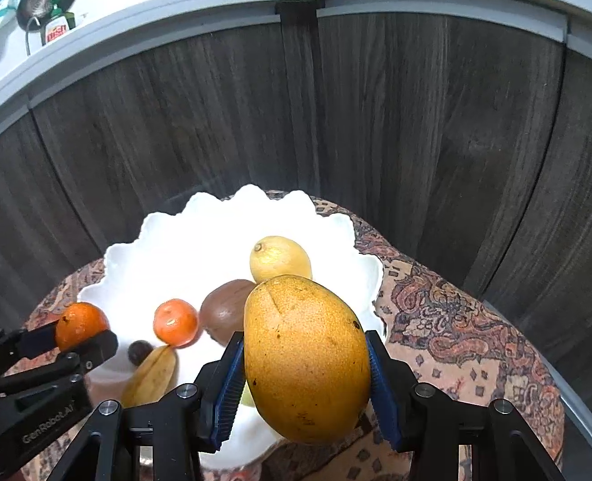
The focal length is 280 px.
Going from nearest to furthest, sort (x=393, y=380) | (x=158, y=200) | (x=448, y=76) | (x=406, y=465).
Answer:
(x=393, y=380) → (x=406, y=465) → (x=448, y=76) → (x=158, y=200)

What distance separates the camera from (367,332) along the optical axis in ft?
0.356

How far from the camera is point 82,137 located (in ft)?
0.966

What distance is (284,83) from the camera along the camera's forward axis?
0.417m

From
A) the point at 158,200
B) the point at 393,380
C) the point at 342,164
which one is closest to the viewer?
the point at 393,380

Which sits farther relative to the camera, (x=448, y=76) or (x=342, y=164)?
(x=342, y=164)

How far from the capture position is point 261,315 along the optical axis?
10.4 cm

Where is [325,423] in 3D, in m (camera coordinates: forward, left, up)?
(0.078, -0.010, -0.061)

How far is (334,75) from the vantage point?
0.372 metres

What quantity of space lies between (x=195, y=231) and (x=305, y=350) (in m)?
0.257

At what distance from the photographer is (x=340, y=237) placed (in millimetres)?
255

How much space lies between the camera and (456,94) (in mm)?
218

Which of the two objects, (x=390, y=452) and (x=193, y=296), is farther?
(x=193, y=296)

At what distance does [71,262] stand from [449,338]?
0.567 metres

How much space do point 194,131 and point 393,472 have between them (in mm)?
481

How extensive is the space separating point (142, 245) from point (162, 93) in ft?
0.740

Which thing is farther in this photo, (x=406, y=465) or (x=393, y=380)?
(x=406, y=465)

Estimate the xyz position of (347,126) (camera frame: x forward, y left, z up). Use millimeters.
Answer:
(407, -79, 181)

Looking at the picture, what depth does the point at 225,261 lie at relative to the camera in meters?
0.305

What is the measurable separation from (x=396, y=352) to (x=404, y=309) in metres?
0.045

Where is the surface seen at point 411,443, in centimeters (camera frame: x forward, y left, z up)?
(5.4, -3.0, -5.3)

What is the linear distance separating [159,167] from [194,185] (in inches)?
2.74

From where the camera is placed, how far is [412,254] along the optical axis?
1.278 ft
